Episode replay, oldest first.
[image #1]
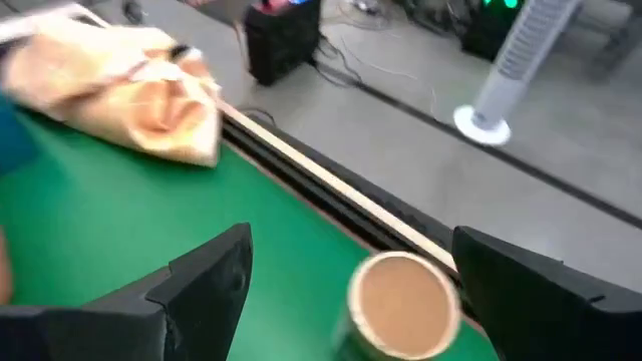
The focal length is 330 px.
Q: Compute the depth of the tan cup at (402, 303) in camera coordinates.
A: roughly 0.18 m
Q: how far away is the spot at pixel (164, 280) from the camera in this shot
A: roughly 0.07 m
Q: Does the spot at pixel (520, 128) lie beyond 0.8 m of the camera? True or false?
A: true
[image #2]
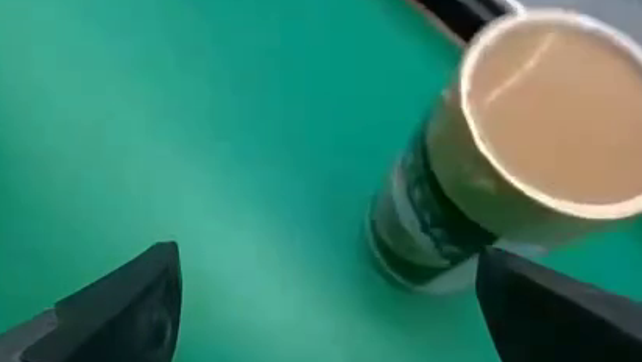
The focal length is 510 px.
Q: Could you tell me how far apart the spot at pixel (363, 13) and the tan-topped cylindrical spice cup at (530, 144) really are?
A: roughly 0.16 m
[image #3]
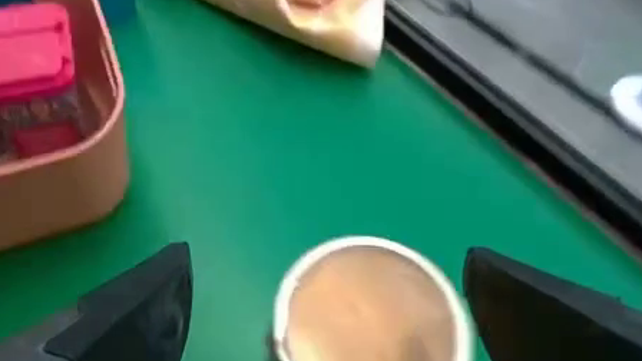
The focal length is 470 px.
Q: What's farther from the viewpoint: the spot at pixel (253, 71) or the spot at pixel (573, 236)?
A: the spot at pixel (253, 71)
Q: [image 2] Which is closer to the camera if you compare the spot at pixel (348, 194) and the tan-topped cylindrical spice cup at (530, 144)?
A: the tan-topped cylindrical spice cup at (530, 144)
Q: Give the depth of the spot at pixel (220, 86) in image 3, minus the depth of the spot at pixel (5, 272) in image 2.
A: 0.14 m
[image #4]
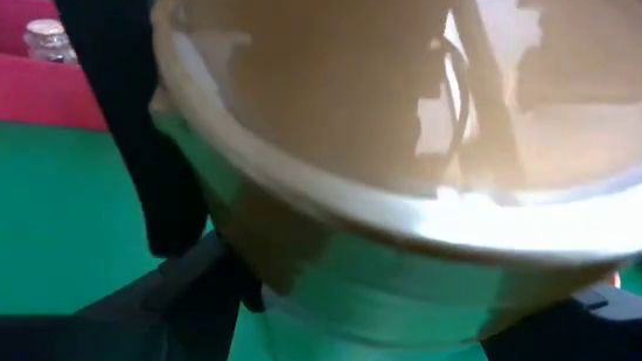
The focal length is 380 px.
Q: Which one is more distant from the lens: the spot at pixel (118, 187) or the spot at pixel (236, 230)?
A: the spot at pixel (118, 187)
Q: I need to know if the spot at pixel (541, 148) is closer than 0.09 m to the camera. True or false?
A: true
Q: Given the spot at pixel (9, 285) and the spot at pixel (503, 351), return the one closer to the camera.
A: the spot at pixel (503, 351)
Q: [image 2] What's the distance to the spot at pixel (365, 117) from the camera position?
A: roughly 0.25 m
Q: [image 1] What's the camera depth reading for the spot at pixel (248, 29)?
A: roughly 1.65 m
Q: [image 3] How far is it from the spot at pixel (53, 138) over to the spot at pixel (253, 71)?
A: roughly 0.16 m
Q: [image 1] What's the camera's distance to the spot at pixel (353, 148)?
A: roughly 1.63 m
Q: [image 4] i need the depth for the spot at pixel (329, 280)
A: roughly 0.06 m
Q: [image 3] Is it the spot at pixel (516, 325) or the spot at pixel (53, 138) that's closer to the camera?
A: the spot at pixel (516, 325)
